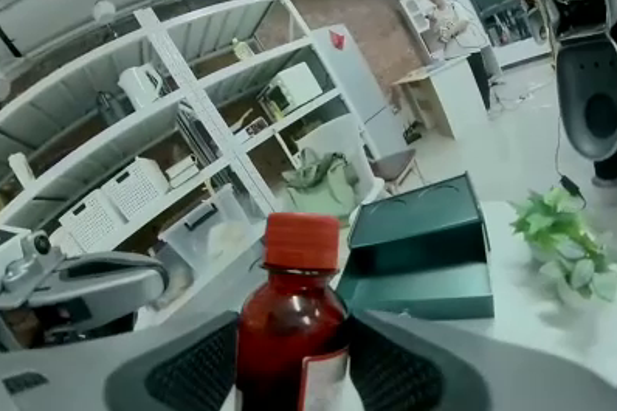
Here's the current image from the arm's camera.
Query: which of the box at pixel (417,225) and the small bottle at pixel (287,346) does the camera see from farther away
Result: the box
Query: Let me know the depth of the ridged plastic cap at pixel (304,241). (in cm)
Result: ~9.6 centimeters
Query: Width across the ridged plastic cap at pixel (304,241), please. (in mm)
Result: ~32 millimeters
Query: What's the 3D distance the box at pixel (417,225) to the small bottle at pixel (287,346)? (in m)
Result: ~0.358 meters
